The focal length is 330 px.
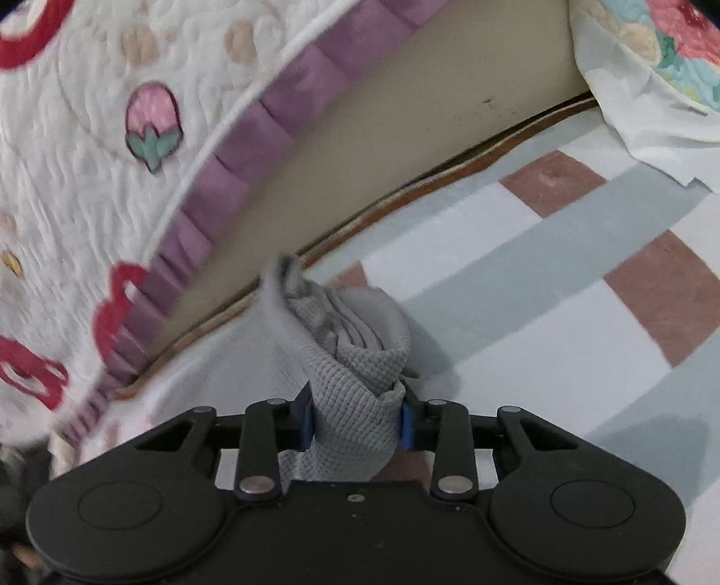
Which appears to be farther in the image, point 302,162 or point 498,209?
point 302,162

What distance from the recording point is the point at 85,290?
0.306 meters

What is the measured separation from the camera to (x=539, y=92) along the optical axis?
0.247 metres

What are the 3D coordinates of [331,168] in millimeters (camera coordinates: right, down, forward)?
(-21, -128, 281)

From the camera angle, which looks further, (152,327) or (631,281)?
(152,327)

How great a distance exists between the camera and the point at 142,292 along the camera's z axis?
1.040ft

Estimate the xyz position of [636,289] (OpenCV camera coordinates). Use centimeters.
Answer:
(15.9, -1.3, 13.9)

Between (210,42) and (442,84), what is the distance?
198 mm

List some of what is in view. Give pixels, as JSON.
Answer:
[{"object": "floral sheet", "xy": [653, 59]}]

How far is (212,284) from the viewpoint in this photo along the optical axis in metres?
0.345

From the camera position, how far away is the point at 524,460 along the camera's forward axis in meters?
0.062

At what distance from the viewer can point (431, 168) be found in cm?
30.0

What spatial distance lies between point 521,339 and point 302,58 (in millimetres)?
240

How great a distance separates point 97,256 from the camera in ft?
0.924

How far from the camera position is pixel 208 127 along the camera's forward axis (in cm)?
22.2

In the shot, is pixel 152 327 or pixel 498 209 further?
pixel 152 327

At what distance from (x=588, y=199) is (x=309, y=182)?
233mm

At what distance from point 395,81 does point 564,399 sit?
26.1 centimetres
